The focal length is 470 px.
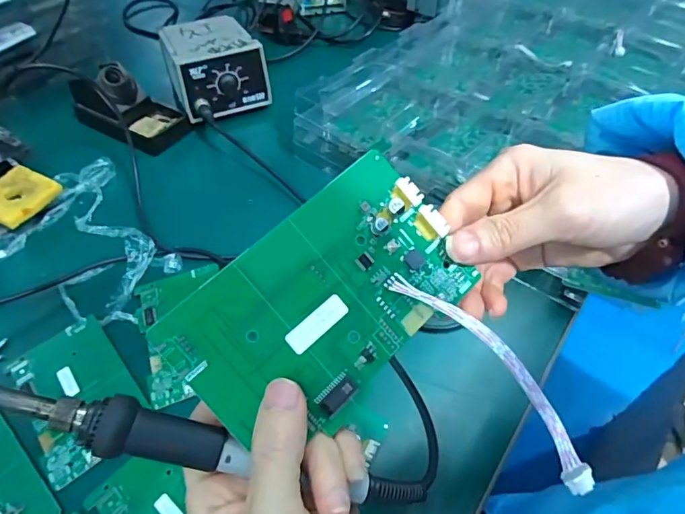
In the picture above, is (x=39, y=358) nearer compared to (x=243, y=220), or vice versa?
(x=39, y=358)

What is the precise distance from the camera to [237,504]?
0.186 m

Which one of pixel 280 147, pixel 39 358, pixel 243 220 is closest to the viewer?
pixel 39 358

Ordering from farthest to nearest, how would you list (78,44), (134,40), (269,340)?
(134,40)
(78,44)
(269,340)

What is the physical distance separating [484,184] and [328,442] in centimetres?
13.8

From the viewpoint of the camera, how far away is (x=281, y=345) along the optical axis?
0.198 m

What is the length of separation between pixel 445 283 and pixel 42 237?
47.2 centimetres

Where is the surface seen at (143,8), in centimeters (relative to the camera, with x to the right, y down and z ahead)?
(-37.5, -46.9, 89.2)

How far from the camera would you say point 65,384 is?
39.4 cm

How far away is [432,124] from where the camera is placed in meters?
0.589

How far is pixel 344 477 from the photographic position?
18.3 cm

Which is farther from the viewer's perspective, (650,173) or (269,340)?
(650,173)

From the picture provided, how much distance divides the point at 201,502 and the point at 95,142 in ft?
1.839

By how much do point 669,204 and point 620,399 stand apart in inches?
44.96

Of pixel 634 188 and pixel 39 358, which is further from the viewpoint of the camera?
pixel 39 358

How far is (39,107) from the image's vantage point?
656 millimetres

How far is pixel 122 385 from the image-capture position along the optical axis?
0.397 m

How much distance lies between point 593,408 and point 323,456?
3.894 feet

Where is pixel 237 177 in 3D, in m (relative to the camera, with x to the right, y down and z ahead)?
(-0.129, -0.098, 0.583)

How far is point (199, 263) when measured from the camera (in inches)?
18.95

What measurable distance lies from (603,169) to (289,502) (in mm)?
195

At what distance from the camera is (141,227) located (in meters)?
0.506

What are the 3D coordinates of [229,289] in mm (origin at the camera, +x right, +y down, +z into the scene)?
(-47, 14, 196)
